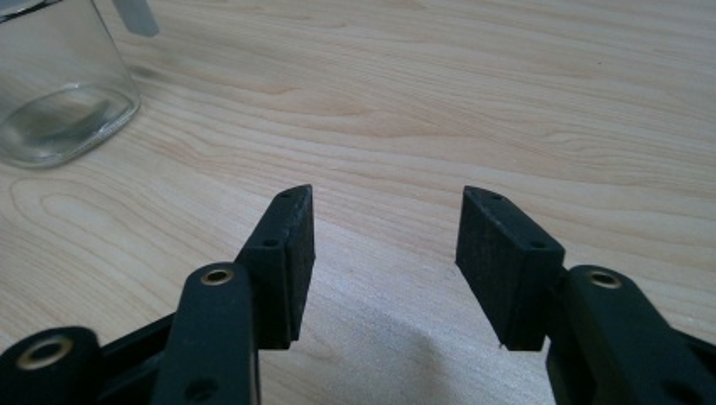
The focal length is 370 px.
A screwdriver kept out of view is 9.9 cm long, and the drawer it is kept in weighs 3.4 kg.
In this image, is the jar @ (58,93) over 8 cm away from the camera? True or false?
true
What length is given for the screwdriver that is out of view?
The screwdriver is given as 9.9 cm long.
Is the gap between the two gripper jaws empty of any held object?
Yes, the jaws are not holding anything.
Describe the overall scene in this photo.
Two black gripper jaws reach in from the bottom of the view over a light surface with a wood-grain pattern. A clear glass container stands at the upper left, partly cut off by the edge of the photo, with a small pale flat piece beside it near the top.
